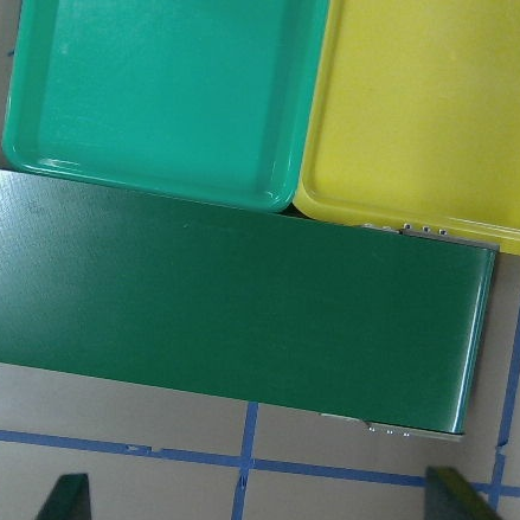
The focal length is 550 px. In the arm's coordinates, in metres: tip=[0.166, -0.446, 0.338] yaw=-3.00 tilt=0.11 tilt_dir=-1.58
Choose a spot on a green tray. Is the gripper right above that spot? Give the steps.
Green tray: pixel (172, 97)
Where the gripper would land: (224, 357)
Gap right in the image ≈ -0.039 m
Gap up in the image ≈ 0.223 m
Image right, in the arm's axes = (cos(yaw), sin(yaw)) = (cos(-3.00), sin(-3.00)) = (-0.990, -0.141)
Image up, in the arm's axes = (-sin(yaw), cos(yaw)) = (0.141, -0.990)
Move = gap right × image right + gap up × image up = -0.039 × (-0.990, -0.141) + 0.223 × (0.141, -0.990) = (0.070, -0.215) m
Goal = tip + move = (0.166, -0.446) + (0.070, -0.215) = (0.236, -0.661) m
Distance to move = √(0.070² + (-0.215)²) = 0.226 m
Lined up (within 0.02 m)? 0.226 ≥ 0.02, so no
